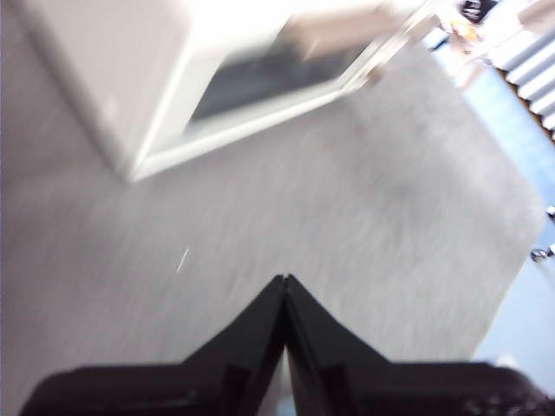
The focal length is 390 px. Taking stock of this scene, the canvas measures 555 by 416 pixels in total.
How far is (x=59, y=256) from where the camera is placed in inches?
12.34

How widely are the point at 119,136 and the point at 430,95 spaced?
0.58 m

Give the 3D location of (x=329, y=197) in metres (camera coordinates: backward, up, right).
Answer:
(-0.488, 0.014, 0.057)

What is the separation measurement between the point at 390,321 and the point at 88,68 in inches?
15.64

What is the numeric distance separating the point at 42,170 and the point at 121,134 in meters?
0.08

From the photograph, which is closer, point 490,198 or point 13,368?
point 13,368

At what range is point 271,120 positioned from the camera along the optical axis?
464 mm

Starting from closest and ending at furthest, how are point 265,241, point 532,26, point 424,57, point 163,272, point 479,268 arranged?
point 163,272, point 265,241, point 479,268, point 424,57, point 532,26

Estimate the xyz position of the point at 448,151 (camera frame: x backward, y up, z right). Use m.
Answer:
(-0.671, 0.098, 0.280)

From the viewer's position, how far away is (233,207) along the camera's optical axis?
16.23 inches

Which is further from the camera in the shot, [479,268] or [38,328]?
[479,268]

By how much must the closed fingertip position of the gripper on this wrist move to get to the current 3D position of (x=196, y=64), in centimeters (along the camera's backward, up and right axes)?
(-12.8, 12.1, -5.7)

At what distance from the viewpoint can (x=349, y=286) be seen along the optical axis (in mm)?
446

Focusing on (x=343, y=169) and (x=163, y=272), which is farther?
(x=343, y=169)

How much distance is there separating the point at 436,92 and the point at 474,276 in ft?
1.17

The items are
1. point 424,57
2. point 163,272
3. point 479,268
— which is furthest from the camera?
point 424,57

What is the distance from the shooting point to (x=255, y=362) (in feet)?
0.26

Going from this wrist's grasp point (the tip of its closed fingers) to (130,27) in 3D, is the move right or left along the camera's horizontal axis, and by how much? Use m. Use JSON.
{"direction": "left", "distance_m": 0.101}

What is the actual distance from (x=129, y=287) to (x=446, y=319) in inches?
15.04

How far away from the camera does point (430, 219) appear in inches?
22.38

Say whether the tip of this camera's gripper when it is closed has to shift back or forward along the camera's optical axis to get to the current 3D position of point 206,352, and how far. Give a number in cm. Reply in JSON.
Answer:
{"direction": "back", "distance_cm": 4.0}

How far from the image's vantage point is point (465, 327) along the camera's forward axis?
51.1 cm

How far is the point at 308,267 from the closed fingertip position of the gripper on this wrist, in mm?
309

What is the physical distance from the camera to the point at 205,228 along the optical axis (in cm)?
38.6

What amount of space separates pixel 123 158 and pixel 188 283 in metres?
0.12

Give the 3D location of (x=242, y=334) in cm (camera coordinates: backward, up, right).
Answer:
(-9.0, -2.9, -0.9)

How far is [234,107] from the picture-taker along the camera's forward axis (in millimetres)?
358
